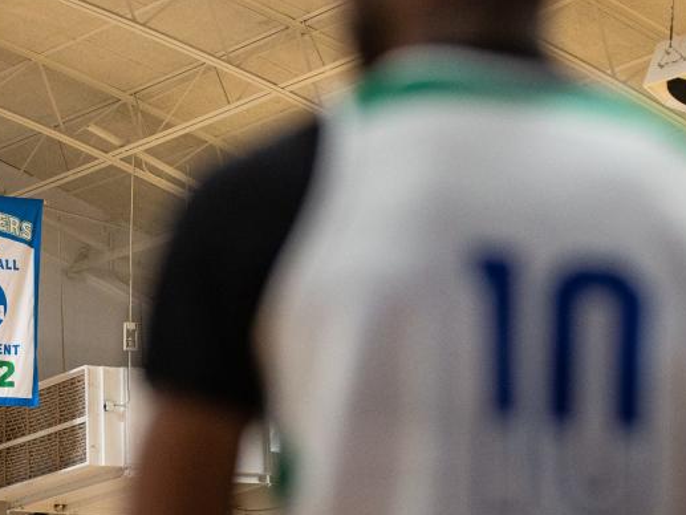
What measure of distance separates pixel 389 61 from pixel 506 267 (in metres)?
0.22

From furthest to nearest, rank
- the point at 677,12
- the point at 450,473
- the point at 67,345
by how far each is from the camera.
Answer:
the point at 67,345, the point at 677,12, the point at 450,473

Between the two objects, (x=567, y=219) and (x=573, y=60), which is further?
(x=573, y=60)

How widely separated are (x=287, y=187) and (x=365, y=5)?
0.20 meters

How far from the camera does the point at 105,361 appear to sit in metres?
24.0

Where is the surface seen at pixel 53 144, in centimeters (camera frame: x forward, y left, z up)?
(2332, 336, 132)

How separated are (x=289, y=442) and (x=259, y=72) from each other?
19583mm

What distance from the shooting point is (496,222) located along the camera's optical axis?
1.36m

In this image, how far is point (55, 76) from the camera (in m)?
22.0

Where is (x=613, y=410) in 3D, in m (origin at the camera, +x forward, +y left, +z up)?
(1.36, -0.18, -0.10)

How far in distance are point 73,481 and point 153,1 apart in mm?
5249

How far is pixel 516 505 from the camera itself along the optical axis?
1328 millimetres

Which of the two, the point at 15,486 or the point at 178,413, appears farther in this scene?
the point at 15,486

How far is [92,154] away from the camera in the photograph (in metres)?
21.9

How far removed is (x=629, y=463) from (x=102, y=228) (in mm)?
23033

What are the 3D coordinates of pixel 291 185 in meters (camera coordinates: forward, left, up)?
(1.38, 0.04, 0.05)

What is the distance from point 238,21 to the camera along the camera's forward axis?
20.2 m

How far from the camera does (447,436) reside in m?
1.32

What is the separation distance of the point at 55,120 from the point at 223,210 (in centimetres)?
2162

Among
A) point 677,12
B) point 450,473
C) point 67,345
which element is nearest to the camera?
point 450,473

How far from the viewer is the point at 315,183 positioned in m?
1.38

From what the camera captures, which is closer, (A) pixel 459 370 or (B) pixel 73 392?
(A) pixel 459 370

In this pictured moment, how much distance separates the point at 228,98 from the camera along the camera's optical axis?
21.8 metres
